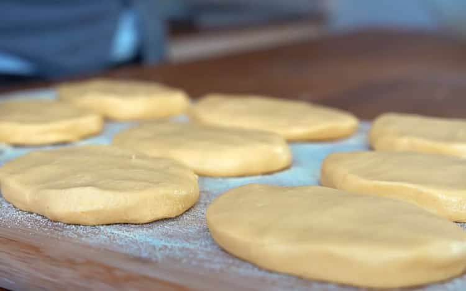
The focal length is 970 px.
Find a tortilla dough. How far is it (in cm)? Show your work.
Location: (210, 147)
Edges: (115, 136), (291, 158)
Size in pixels = √((291 - 115)² + (158 - 136)²) = 177 px
Actual size ≈ 11.0 cm
Depth = focal length · actual size / size in pixels = 970 · 11.0 / 177 = 60.3 cm
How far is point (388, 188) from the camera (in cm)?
52.7
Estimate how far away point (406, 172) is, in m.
0.541
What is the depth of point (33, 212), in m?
0.525
